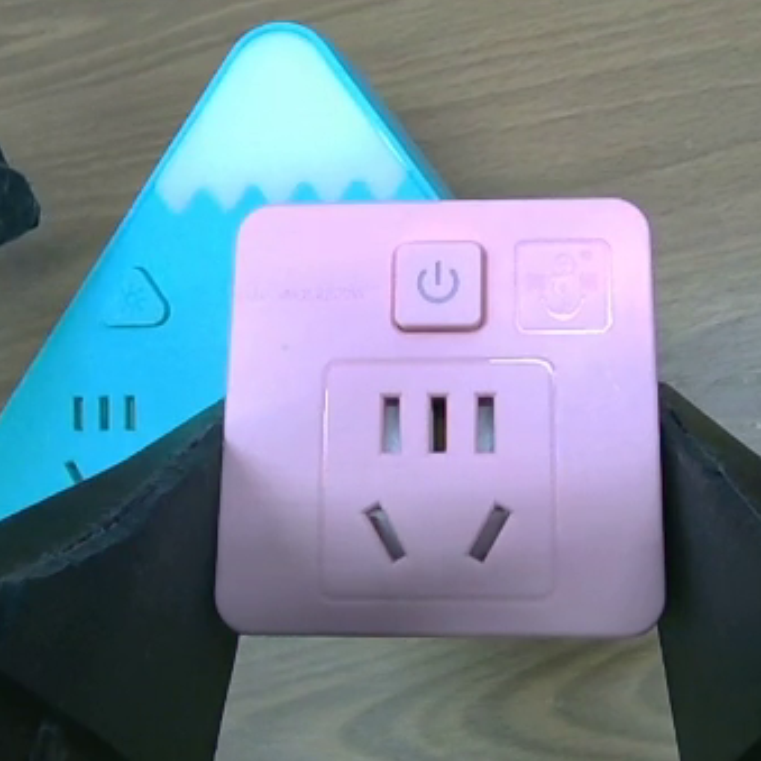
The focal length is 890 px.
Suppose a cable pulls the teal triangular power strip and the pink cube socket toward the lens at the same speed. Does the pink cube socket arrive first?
yes
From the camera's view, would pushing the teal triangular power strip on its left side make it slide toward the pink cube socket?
yes
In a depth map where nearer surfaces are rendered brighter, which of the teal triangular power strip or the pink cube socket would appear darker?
the teal triangular power strip
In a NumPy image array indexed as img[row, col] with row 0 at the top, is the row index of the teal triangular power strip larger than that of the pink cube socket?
no
